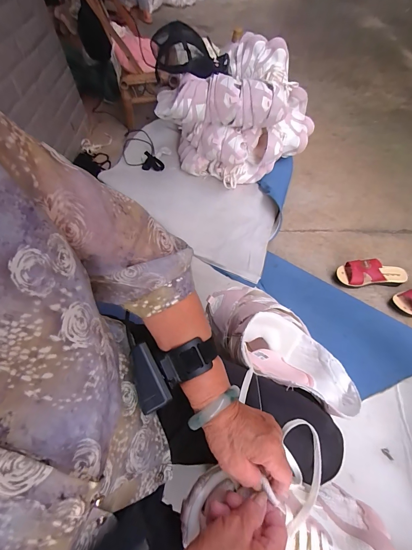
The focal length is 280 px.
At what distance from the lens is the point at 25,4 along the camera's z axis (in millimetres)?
871

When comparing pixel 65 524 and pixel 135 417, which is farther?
pixel 135 417

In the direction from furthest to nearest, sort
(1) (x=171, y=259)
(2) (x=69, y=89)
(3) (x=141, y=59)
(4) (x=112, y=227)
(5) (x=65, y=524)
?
(3) (x=141, y=59) → (2) (x=69, y=89) → (1) (x=171, y=259) → (4) (x=112, y=227) → (5) (x=65, y=524)

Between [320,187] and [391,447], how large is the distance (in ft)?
3.123

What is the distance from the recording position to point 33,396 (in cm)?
18.5

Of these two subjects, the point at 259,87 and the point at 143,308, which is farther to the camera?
the point at 259,87

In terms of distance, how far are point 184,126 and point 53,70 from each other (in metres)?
0.533

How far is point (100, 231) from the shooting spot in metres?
0.249

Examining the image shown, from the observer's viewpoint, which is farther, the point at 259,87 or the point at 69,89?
the point at 69,89

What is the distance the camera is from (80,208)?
0.232 metres

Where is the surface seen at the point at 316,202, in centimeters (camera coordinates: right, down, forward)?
(44.1, -28.8, 112.2)

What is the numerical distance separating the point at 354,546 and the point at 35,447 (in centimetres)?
33.7

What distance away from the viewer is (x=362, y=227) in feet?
3.524

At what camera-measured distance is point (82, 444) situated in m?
0.200

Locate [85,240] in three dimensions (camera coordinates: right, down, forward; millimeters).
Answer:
(-104, -30, 241)

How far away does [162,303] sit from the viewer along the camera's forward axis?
0.295m

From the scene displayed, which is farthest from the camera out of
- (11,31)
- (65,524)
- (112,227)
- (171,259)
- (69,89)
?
(69,89)

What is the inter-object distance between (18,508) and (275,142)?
109.9 centimetres

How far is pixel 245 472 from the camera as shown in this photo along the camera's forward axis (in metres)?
0.280

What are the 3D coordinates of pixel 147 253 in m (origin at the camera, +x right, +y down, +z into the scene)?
(-0.061, -0.022, 0.292)

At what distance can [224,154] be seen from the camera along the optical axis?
3.363ft

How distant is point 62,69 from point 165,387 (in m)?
1.356

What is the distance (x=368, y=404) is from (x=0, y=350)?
84.7cm
